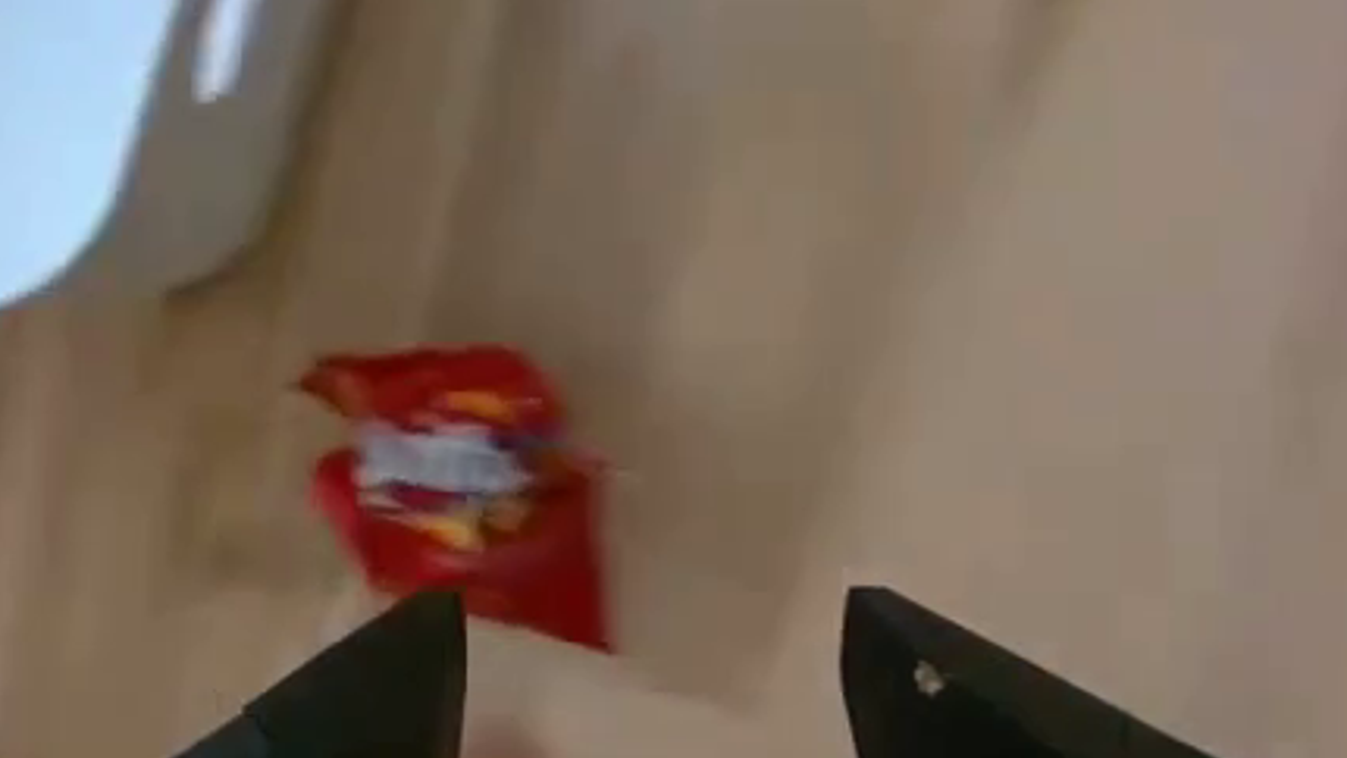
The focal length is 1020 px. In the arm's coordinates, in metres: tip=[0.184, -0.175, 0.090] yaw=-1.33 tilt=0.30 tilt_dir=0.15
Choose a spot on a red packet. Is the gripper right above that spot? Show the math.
Red packet: pixel (458, 499)
Going straight down, the gripper lands at: (610, 528)
Gap right in the image ~ -0.030 m
Gap up in the image ~ 0.008 m
Image right, in the arm's axes = (cos(yaw), sin(yaw)) = (cos(-1.33), sin(-1.33)) = (0.238, -0.971)
Image up, in the arm's axes = (-sin(yaw), cos(yaw)) = (0.971, 0.238)
Move = gap right * image right + gap up * image up = -0.030 * (0.238, -0.971) + 0.008 * (0.971, 0.238) = (0.001, 0.031) m
Goal = tip + move = (0.184, -0.175) + (0.001, 0.031) = (0.185, -0.144) m
Length of the move = sqrt(0.001**2 + 0.031**2) = 0.031 m
Lined up (within 0.02 m)? 0.031 >= 0.02, so no
